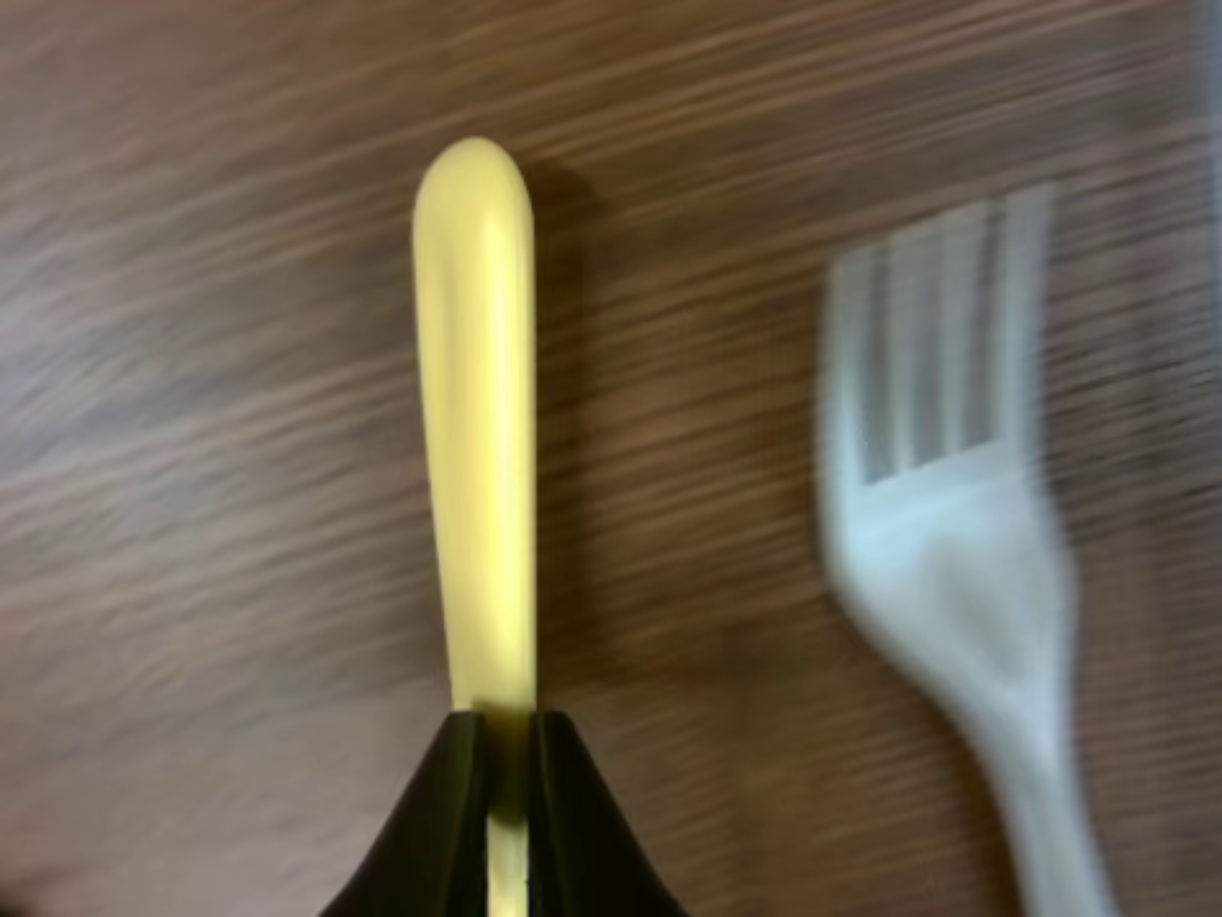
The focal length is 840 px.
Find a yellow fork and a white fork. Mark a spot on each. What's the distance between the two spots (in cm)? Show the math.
Yellow fork: at (499, 566), depth ≈ 9.4 cm
White fork: at (943, 545), depth ≈ 10.7 cm
Offset across the image ≈ 5.7 cm
Depth offset = 10.7 - 9.4 = 1.3 cm
Total distance = √(offset across the image² + depth offset²) = √(5.7² + 1.3²) = 5.8 cm
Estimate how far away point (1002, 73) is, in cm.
10.1
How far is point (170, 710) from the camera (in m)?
0.112
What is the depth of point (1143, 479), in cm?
10.6
